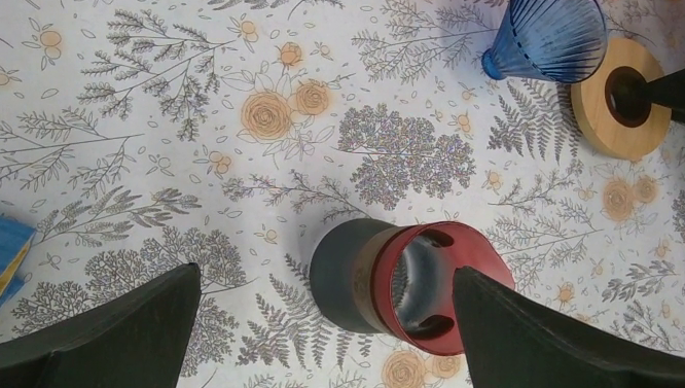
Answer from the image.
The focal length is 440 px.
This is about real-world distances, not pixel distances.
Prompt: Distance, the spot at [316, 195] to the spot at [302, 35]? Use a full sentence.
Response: The spot at [316, 195] and the spot at [302, 35] sit about 13.2cm from each other.

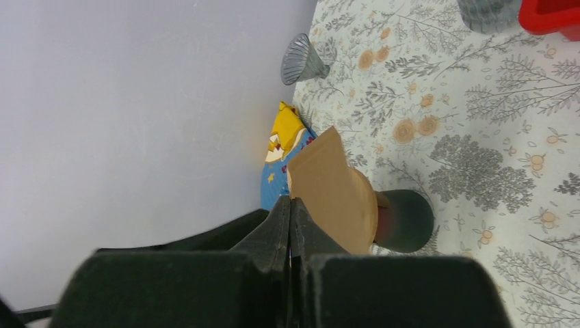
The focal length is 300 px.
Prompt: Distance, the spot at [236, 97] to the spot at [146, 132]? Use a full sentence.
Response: The spot at [236, 97] and the spot at [146, 132] sit about 23.0cm from each other.

